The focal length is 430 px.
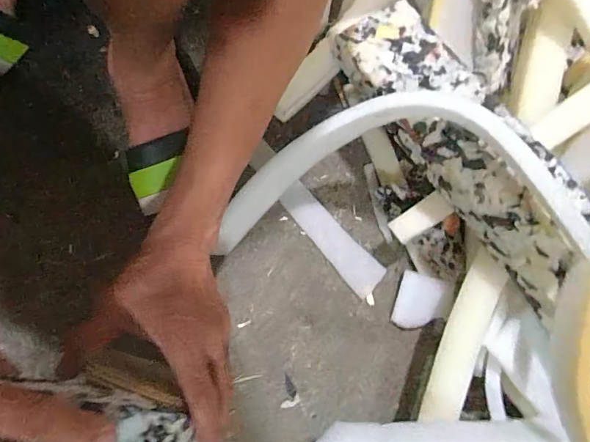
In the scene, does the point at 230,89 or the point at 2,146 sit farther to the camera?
the point at 2,146

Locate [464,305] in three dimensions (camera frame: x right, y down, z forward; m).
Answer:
(0.140, 0.072, 0.388)

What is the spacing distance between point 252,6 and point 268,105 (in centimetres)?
6.5

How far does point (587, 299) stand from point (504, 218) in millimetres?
76

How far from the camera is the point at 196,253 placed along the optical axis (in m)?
0.310

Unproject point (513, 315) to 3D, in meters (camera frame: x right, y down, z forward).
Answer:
(0.186, 0.083, 0.405)

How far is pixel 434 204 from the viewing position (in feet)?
1.363

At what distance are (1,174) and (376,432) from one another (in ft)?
1.588

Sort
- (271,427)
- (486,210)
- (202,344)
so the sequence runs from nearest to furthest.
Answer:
(202,344), (486,210), (271,427)

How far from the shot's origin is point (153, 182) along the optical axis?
0.419 metres

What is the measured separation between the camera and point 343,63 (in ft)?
1.402

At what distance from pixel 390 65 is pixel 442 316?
0.246 m

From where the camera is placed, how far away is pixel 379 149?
0.508m

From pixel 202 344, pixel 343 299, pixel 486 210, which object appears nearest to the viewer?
pixel 202 344

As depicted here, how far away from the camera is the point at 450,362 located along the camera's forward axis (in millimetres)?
380

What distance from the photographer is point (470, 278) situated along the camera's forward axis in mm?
391

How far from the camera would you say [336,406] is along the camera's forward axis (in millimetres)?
429

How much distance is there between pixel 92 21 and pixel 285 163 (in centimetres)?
33.7

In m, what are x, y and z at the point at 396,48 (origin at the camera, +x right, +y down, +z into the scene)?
(0.088, -0.155, 0.411)

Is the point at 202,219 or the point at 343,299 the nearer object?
the point at 202,219

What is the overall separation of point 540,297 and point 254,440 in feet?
0.919

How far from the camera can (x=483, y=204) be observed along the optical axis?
1.195ft

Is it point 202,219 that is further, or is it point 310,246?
point 310,246
